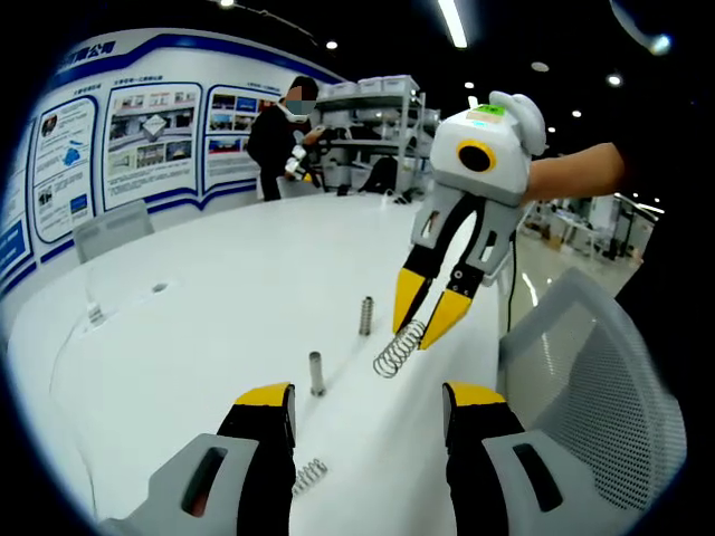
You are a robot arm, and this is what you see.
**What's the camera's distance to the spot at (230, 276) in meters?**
0.44 metres.

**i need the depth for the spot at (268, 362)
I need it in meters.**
0.26 metres.

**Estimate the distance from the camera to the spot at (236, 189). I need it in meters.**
2.15 metres.

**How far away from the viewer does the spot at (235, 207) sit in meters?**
2.21 metres.

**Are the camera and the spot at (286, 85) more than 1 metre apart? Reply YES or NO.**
YES.

